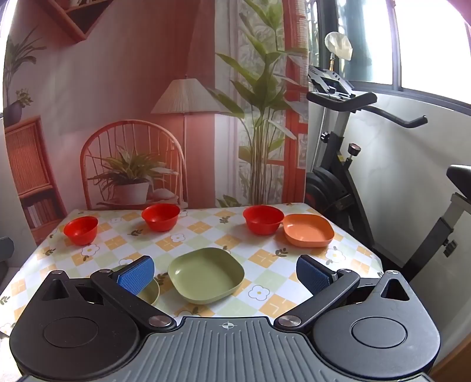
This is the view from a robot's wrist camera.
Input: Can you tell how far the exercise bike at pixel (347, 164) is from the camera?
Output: 31.9 inches from the camera.
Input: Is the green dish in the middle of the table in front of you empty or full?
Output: The green dish is empty.
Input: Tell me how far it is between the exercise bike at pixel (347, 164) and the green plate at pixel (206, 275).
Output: 28.5 inches or so.
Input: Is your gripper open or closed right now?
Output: My gripper is open.
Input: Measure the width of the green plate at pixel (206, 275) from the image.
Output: Roughly 5.8 inches.
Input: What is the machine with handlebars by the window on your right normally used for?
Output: Exercising by pedalling
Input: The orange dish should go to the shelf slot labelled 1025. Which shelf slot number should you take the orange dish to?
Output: The orange dish should go to shelf slot 1025.
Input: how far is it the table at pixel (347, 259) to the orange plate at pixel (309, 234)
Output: Roughly 5.6 inches.
